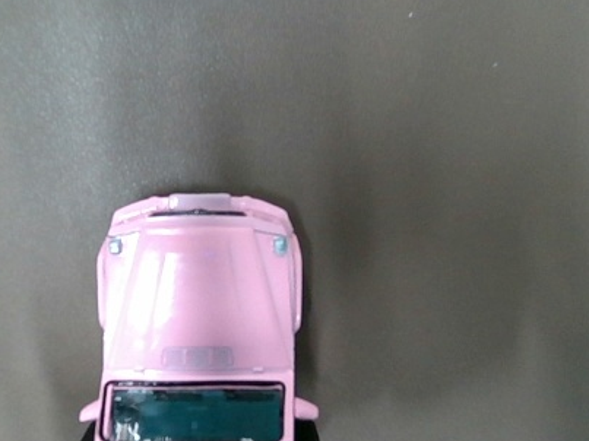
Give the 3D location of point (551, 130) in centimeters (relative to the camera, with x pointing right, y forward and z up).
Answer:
(6.9, 16.1, 2.4)

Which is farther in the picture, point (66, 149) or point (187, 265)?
point (66, 149)

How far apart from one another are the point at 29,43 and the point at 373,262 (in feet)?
0.361

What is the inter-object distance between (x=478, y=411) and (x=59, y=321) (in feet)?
0.409

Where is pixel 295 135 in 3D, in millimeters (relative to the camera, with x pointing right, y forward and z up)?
(0, 154, 23)

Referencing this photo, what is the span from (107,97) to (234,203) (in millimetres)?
46

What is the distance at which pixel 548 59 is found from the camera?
15.8 centimetres

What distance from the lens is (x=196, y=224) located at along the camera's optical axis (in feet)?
0.406

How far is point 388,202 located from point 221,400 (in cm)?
7.3

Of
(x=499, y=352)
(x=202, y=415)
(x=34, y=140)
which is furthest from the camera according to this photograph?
(x=499, y=352)

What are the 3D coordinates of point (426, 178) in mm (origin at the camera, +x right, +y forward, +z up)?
(36, 159, 11)

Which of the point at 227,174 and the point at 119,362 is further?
the point at 227,174

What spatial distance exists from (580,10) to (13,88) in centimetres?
15.1

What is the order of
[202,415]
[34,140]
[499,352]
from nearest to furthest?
[202,415], [34,140], [499,352]

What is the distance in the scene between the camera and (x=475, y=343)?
167mm

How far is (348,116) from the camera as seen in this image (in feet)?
0.509

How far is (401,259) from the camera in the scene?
0.531 ft

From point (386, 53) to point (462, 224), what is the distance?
51 mm

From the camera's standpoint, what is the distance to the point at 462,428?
0.171 m

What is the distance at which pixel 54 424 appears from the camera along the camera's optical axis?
0.158 metres

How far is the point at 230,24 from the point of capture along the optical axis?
0.488ft

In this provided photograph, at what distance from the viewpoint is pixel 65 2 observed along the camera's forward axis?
5.65 inches

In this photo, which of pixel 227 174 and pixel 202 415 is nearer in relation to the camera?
pixel 202 415
